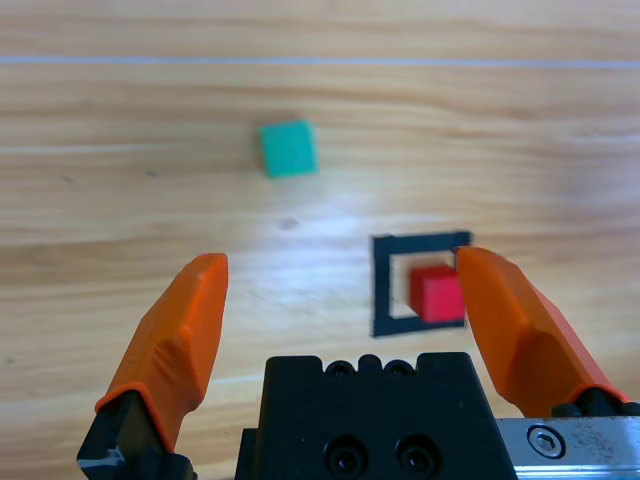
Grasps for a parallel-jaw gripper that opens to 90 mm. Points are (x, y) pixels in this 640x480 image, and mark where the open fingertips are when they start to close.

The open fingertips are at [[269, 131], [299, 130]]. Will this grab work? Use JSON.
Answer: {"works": false, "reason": "too_narrow"}

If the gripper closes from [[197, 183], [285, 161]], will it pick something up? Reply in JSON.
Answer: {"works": false, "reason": "finger_hits_object"}

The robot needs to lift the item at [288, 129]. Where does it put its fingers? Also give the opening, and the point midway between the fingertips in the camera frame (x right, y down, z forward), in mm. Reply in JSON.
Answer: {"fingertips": [[249, 154], [322, 148]], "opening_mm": 61, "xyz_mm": [-27, -77, 330]}

